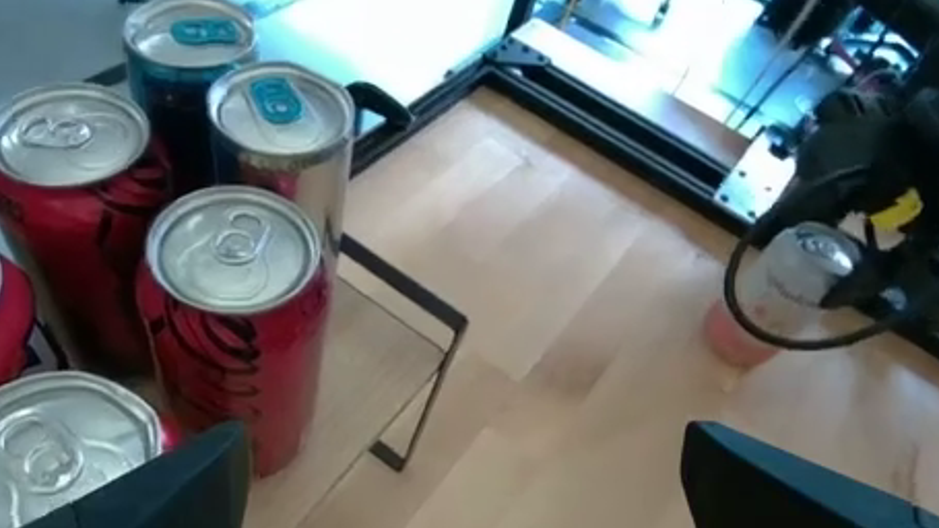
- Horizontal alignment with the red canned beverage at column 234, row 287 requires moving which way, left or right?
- Left, no doubt.
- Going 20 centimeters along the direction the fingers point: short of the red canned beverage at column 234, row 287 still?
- No.
